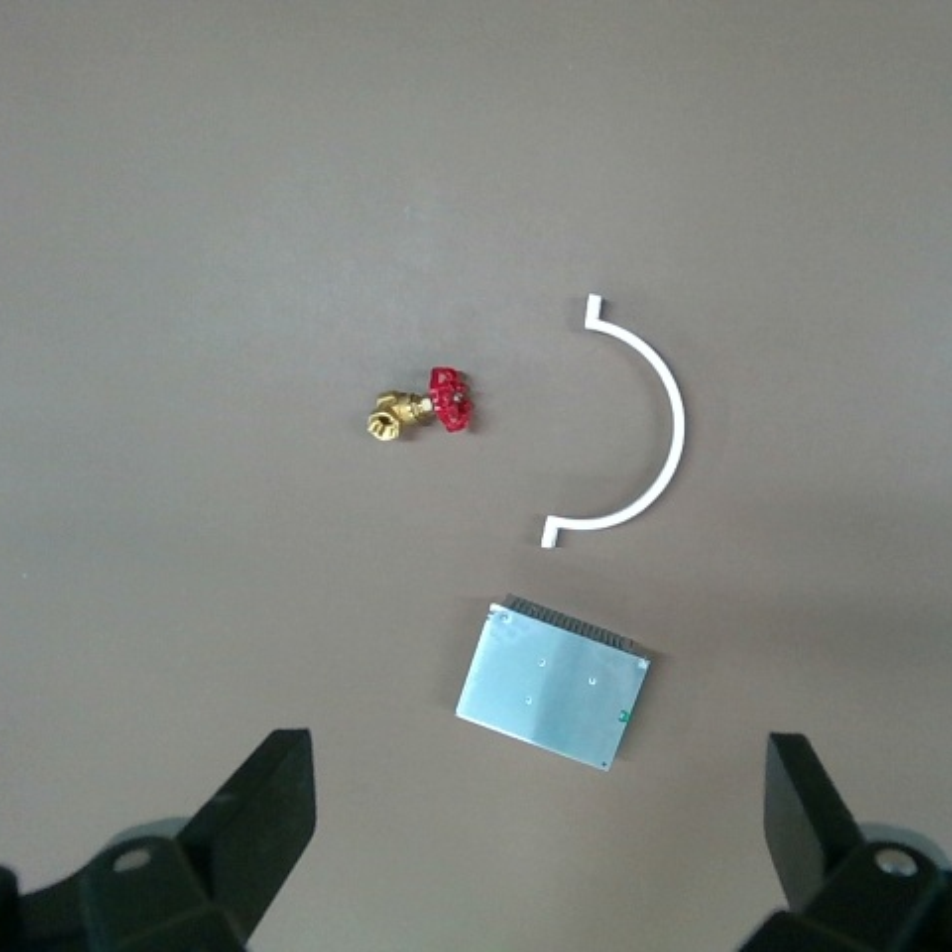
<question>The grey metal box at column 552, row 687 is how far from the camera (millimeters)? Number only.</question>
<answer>598</answer>
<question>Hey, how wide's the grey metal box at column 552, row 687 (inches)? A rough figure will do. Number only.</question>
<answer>5</answer>
